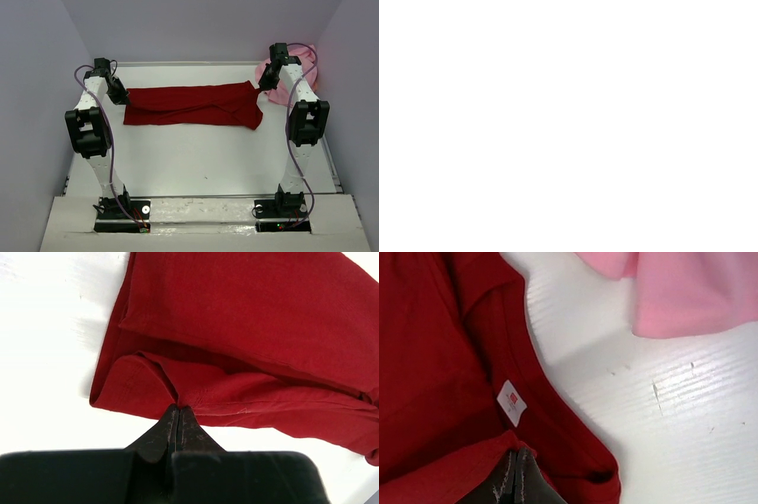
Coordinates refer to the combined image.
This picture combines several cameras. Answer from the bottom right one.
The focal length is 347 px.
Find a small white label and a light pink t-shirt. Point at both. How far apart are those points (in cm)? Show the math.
Small white label: pixel (510, 402), depth ~ 24.0 cm
Light pink t-shirt: pixel (713, 261), depth ~ 16.8 cm
Offset in the image plane ~ 12.4 cm
Depth offset = 24.0 - 16.8 = 7.2 cm
Straight-line distance = sqrt(offset in the image plane**2 + depth offset**2) = sqrt(12.4**2 + 7.2**2) = 14.3 cm
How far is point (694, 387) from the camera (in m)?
0.230
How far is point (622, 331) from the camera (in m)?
0.222
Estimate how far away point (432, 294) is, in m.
0.218
